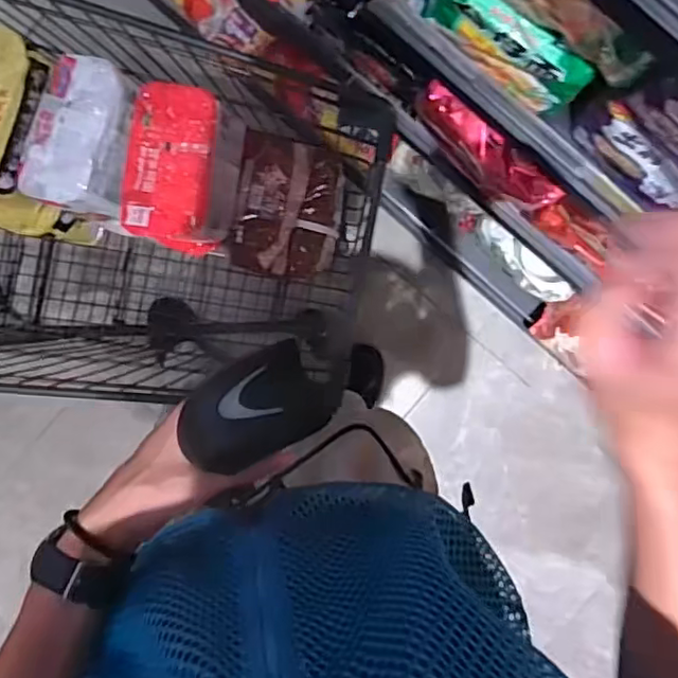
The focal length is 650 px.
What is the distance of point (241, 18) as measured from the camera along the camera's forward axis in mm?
1026

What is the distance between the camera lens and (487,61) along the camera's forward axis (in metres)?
0.628

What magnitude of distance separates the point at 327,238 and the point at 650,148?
417mm

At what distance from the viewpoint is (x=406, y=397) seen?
1482 millimetres

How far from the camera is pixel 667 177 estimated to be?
62.8 centimetres

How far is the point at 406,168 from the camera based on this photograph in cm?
117.2

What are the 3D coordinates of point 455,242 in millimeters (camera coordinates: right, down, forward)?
(231, -206, 1315)

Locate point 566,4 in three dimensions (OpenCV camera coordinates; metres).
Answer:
(0.175, -0.263, 0.496)

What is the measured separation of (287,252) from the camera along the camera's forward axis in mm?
841

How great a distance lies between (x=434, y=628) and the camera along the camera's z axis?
1.084 ft

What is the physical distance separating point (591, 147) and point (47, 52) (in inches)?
25.27

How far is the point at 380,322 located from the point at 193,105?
79.9cm

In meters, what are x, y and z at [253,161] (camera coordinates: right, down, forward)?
(-0.116, -0.242, 0.844)

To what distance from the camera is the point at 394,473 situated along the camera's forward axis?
624 millimetres

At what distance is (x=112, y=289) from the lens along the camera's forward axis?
40.05 inches
